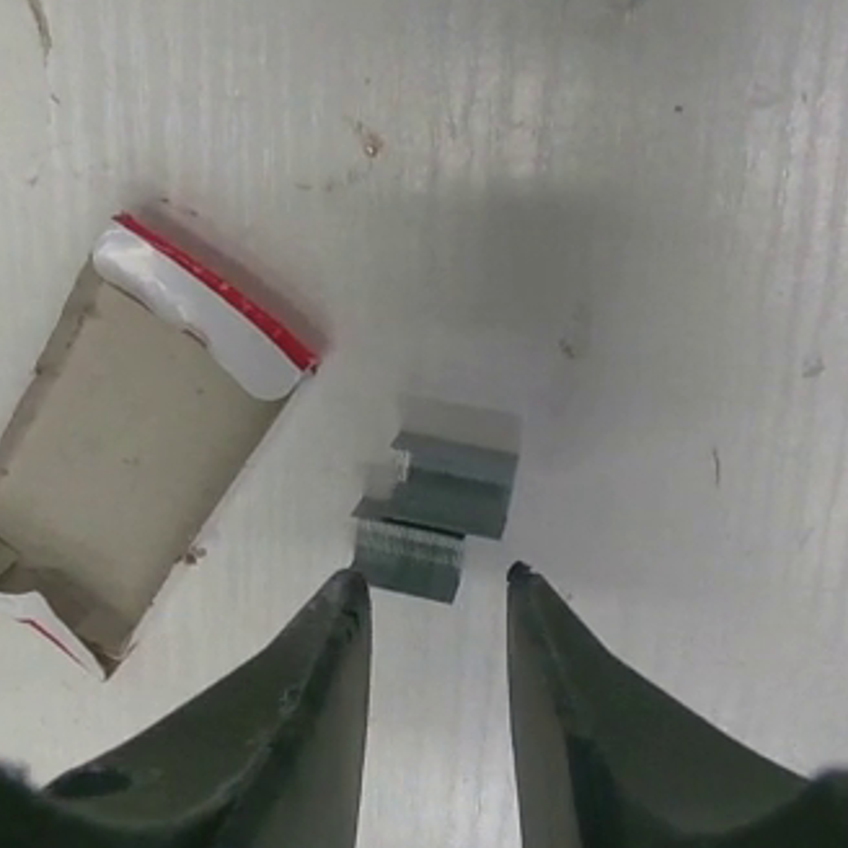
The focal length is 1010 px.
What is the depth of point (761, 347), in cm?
15.2
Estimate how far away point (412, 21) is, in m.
0.144
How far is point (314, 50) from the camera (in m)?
0.148
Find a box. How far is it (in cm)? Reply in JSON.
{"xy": [166, 371], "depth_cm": 17.0}
